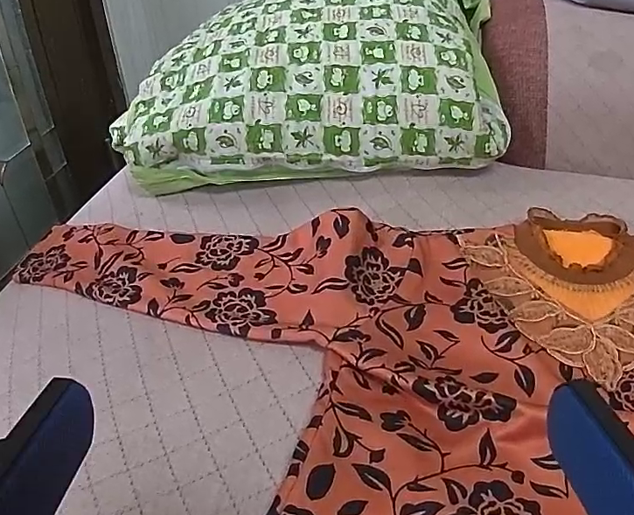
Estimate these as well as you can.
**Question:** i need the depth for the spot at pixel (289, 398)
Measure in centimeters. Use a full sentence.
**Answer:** The estimated depth of the spot at pixel (289, 398) from the camera is 43.2 cm.

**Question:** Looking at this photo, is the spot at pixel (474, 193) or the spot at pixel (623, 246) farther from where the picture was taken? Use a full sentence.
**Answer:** From the camera's viewpoint, the farther of the spot at pixel (474, 193) and the spot at pixel (623, 246) is the spot at pixel (474, 193).

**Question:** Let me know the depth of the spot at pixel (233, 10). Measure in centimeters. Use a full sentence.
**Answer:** In camera coordinates, the spot at pixel (233, 10) has a depth of 76.7 cm.

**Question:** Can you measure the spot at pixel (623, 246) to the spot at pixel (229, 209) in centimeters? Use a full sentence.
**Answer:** The vector from the spot at pixel (623, 246) to the spot at pixel (229, 209) has a length of 47.5 cm.

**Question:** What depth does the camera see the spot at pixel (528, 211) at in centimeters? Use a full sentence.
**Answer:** The range from the camera to the spot at pixel (528, 211) is 58.5 cm.

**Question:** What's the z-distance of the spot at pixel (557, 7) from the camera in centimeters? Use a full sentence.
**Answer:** In camera coordinates, the spot at pixel (557, 7) has a depth of 72.2 cm.

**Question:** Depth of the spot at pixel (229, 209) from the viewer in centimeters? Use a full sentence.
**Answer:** The photo places the spot at pixel (229, 209) at a depth of 67.4 cm.

